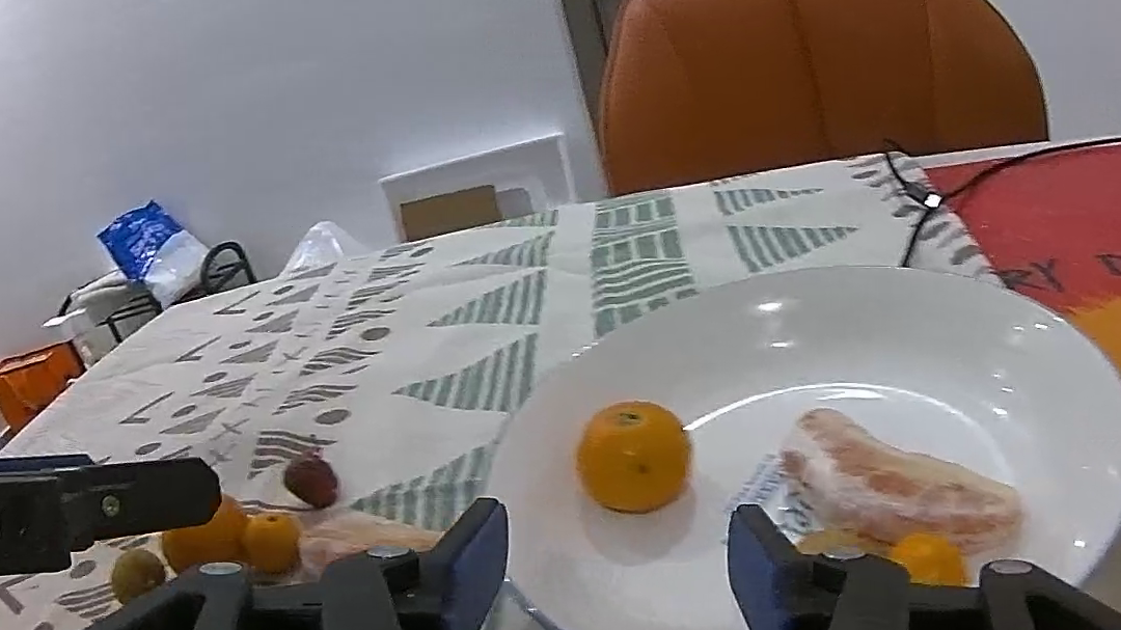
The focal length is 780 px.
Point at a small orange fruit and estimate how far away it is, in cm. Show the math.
Position in the image: (634, 445)
Edges: (577, 457), (690, 457)
Apparent size = 690 − 577 = 113 px
True size ≈ 3.8 cm
Distance from the camera = focal length × true size / apparent size = 780 × 3.8 / 113 = 26.2 cm
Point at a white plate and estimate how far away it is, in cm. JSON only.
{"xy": [946, 365], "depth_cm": 26.9}
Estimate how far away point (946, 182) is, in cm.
48.3
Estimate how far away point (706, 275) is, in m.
0.424
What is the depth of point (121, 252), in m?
1.725
